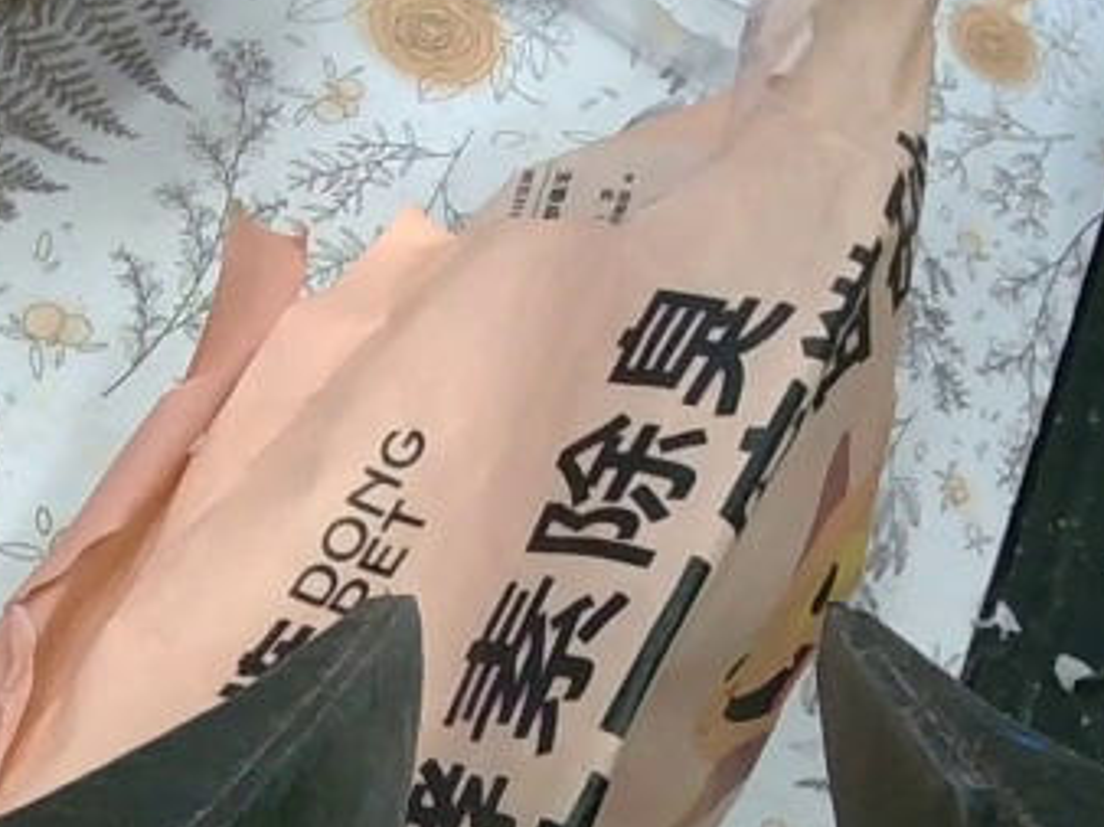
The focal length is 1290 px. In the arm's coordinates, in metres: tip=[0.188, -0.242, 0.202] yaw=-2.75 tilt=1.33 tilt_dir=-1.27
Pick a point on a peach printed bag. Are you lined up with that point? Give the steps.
Peach printed bag: pixel (586, 423)
Where the gripper would land if lowered vertically: (597, 657)
Error right in the picture ≈ 0.002 m
Error up in the picture ≈ 0.038 m
Picture right, in the arm's axes = (cos(yaw), sin(yaw)) = (cos(-2.75), sin(-2.75)) = (-0.924, -0.382)
Picture up, in the arm's axes = (-sin(yaw), cos(yaw)) = (0.382, -0.924)
Move = error right × picture right + error up × picture up = 0.002 × (-0.924, -0.382) + 0.038 × (0.382, -0.924) = (0.013, -0.036) m
Target = tip + move = (0.188, -0.242) + (0.013, -0.036) = (0.201, -0.278) m
Distance to move = √(0.013² + (-0.036)²) = 0.038 m
Lined up (within 0.02 m)? 0.038 ≥ 0.02, so no
